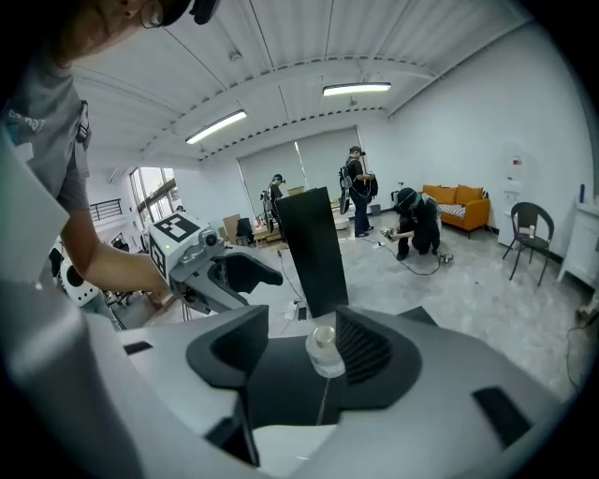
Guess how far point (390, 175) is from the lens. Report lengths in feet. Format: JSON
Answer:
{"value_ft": 10.8}
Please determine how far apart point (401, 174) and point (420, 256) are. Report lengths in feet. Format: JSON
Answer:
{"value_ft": 9.7}
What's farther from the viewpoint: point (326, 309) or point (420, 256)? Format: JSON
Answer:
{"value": "point (420, 256)"}
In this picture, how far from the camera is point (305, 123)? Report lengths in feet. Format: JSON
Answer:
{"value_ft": 10.0}
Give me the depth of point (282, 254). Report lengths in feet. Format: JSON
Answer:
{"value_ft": 9.0}
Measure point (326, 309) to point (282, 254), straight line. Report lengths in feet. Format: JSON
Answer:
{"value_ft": 5.7}
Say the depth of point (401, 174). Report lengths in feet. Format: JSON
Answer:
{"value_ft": 10.6}
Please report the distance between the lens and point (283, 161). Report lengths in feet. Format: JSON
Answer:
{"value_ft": 11.7}
